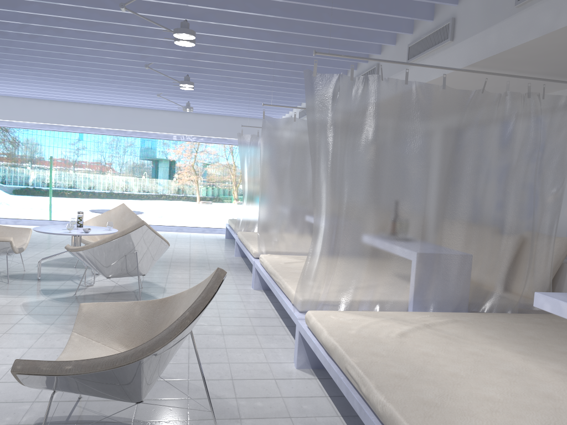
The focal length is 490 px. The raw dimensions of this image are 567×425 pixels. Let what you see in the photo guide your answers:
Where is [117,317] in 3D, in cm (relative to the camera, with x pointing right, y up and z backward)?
(-85, -54, -252)

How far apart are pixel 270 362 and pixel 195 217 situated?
8.96m

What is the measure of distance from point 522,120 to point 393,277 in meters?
1.36

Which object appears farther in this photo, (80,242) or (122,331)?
(80,242)

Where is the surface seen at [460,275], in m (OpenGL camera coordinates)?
(1.19, -0.42, -3.31)

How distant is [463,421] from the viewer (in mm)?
1637

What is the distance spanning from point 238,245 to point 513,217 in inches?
184

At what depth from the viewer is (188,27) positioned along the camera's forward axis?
3.78 m

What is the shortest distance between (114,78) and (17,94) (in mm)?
3187

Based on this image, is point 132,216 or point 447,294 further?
point 132,216

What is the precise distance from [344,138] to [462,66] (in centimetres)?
97

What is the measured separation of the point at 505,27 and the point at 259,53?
290cm

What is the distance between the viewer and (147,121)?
9774 mm

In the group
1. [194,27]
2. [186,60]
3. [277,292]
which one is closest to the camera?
[277,292]

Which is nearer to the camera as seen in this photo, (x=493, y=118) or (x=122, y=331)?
(x=122, y=331)

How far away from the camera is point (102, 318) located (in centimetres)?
251

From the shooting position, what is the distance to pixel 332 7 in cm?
358

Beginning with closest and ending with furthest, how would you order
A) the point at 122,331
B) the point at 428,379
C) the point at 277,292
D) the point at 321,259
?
1. the point at 428,379
2. the point at 122,331
3. the point at 321,259
4. the point at 277,292

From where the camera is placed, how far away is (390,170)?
317 cm

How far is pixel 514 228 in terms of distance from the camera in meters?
3.34

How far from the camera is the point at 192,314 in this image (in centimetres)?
199

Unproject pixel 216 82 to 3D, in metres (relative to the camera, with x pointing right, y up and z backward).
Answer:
(-0.93, 1.82, -6.87)

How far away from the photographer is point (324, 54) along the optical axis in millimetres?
3025
